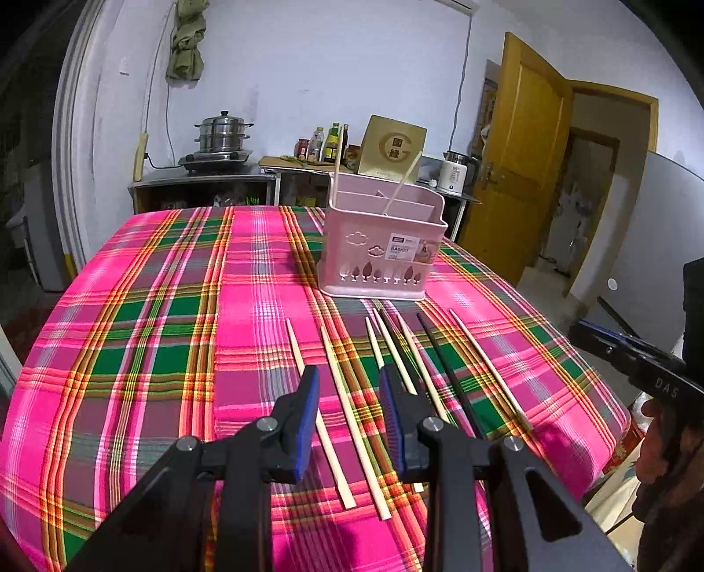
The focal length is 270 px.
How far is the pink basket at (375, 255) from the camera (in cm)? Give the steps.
Physical size: about 14.1 cm
Opposite edges: (323, 232), (438, 250)
Size in pixels = sqrt((438 - 323)^2 + (250 - 232)^2) = 116 px
Depth = focal length * physical size / size in pixels = 270 * 14.1 / 116 = 32.8 cm
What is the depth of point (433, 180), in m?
1.355
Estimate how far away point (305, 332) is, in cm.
27.0
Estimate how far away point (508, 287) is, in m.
0.448
